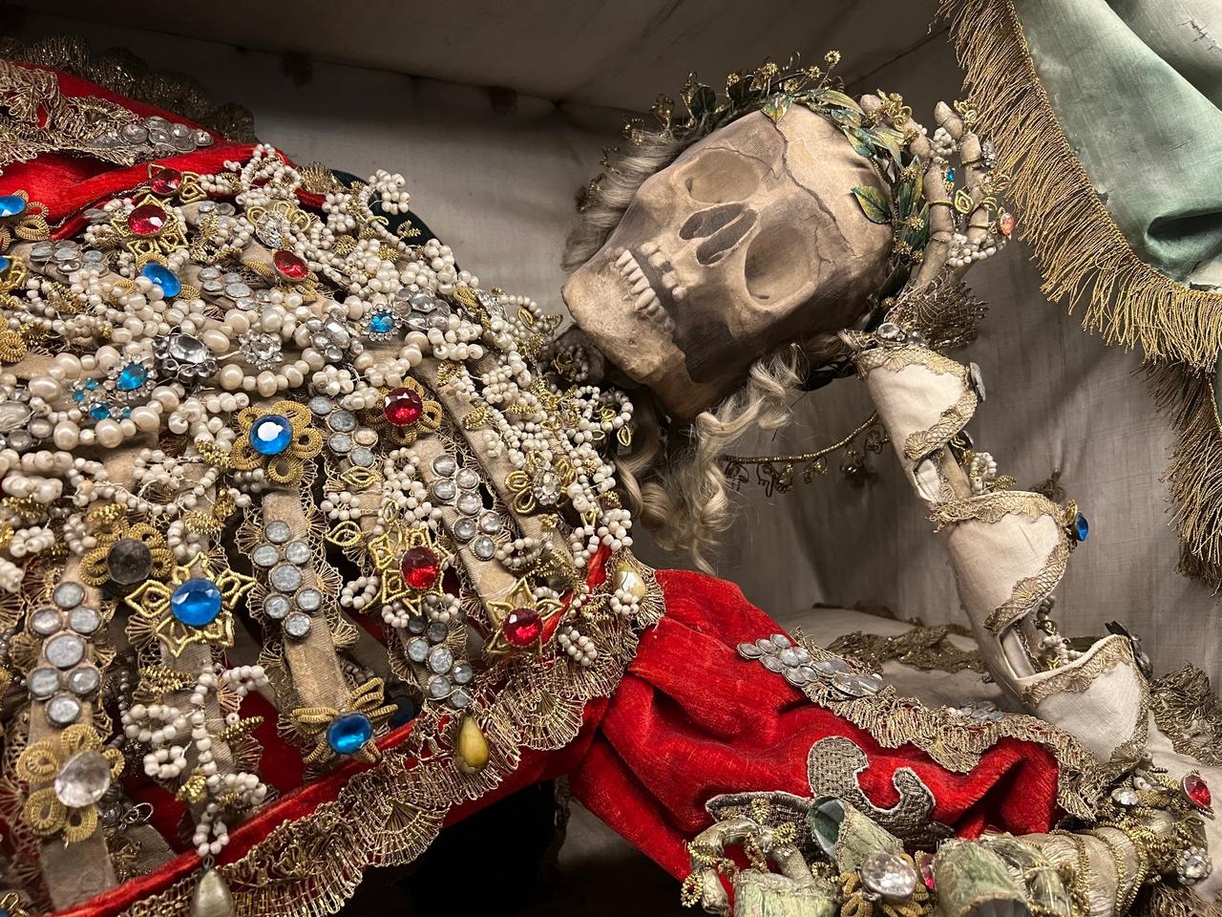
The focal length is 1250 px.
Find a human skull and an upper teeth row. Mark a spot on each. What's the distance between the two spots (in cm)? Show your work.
Human skull: pixel (733, 257), depth ≈ 68.0 cm
Upper teeth row: pixel (644, 288), depth ≈ 68.1 cm
Offset across the image ≈ 5.1 cm
Depth offset = 68.1 - 68.0 = 0.1 cm
Distance = sqrt(offset across the image^2 + depth offset^2) = sqrt(5.1^2 + 0.1^2) = 5.1 cm
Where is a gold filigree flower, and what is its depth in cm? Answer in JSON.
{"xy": [187, 606], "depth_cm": 52.2}
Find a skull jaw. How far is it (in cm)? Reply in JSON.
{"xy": [640, 339], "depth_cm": 68.9}
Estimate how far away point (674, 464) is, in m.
0.771
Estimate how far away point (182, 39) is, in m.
0.821
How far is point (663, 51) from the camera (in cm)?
92.4
